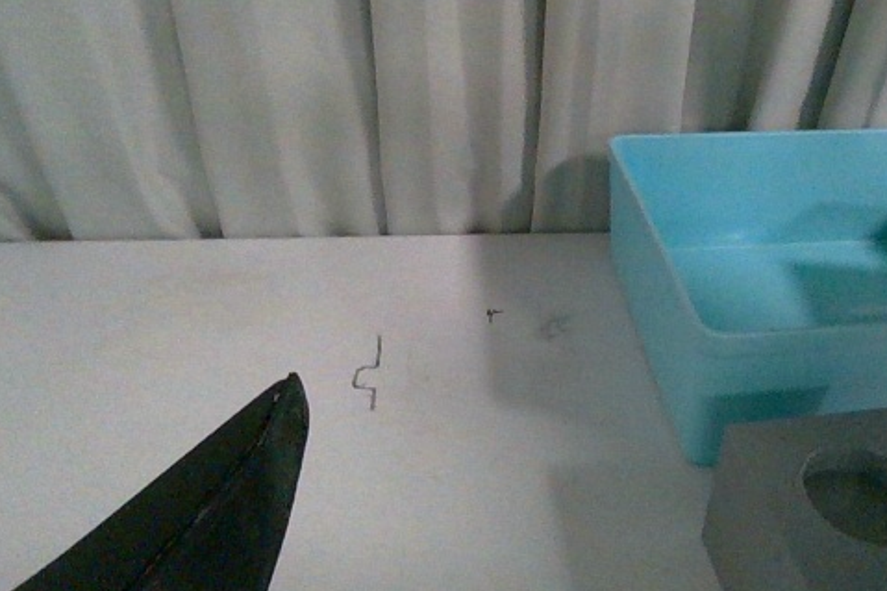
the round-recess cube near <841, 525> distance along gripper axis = 13 cm
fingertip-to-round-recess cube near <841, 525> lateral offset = 12 cm to the right
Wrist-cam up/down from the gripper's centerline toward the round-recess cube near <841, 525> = Down
